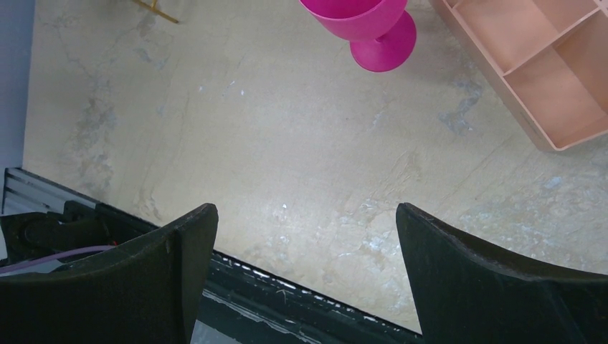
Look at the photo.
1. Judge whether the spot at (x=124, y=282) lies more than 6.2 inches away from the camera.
no
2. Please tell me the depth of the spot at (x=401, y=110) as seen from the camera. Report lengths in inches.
approximately 13.9 inches
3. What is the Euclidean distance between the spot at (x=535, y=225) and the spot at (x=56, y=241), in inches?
approximately 23.8 inches
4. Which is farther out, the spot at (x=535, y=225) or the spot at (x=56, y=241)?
the spot at (x=56, y=241)
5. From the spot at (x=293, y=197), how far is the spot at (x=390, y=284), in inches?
approximately 6.3 inches
